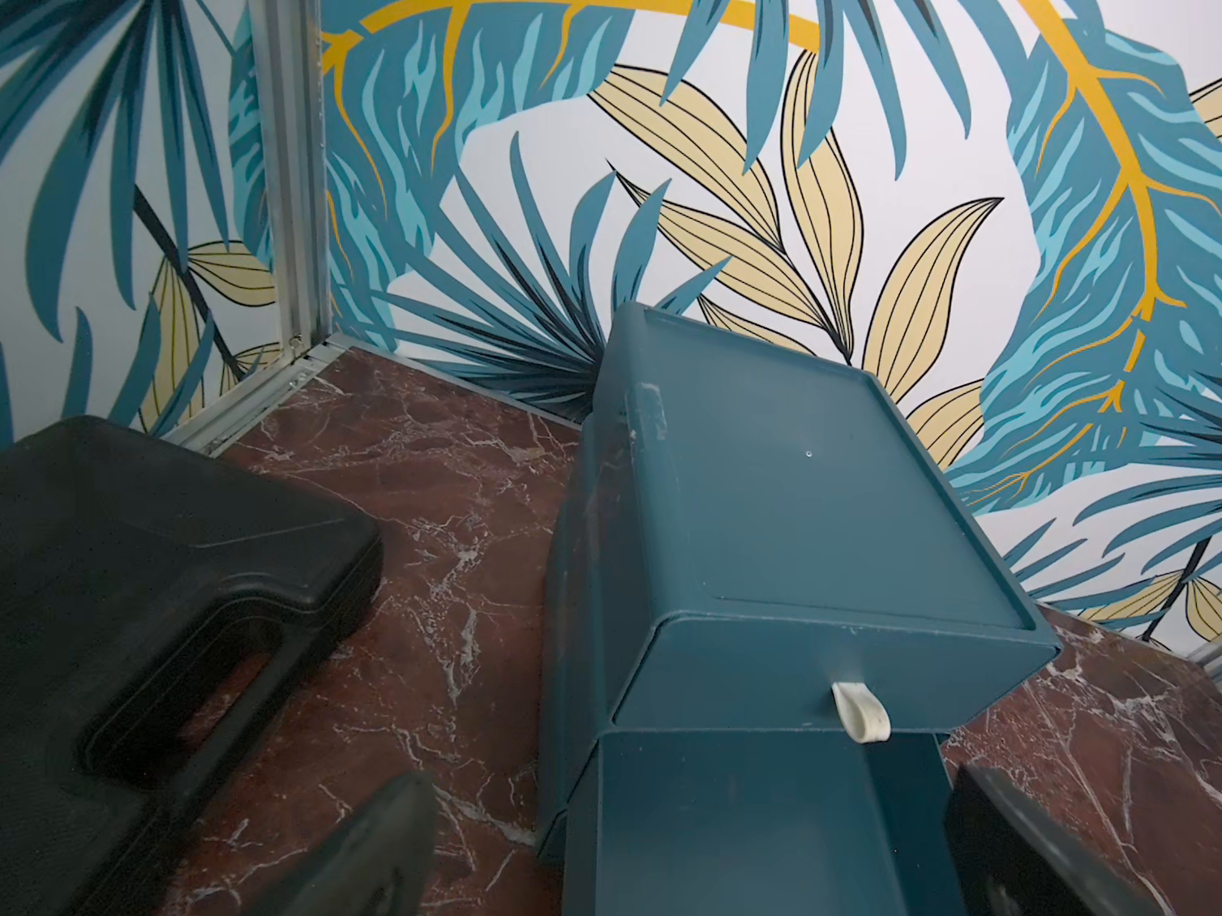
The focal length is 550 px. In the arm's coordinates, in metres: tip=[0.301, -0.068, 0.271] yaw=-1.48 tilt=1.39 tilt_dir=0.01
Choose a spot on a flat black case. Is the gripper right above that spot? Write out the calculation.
Flat black case: pixel (82, 590)
Where the gripper would land: below the picture
Error right in the picture ~ -0.225 m
Error up in the picture ~ 0.130 m
Picture right, in the arm's axes = (cos(yaw), sin(yaw)) = (cos(-1.48), sin(-1.48)) = (0.091, -0.996)
Picture up, in the arm's axes = (-sin(yaw), cos(yaw)) = (0.996, 0.091)
Move = error right * picture right + error up * picture up = -0.225 * (0.091, -0.996) + 0.130 * (0.996, 0.091) = (0.109, 0.236) m
New position = tip + move = (0.301, -0.068) + (0.109, 0.236) = (0.410, 0.168) m
Distance to move = sqrt(0.109**2 + 0.236**2) = 0.260 m
Lined up (within 0.02 m)? 0.260 >= 0.02, so no
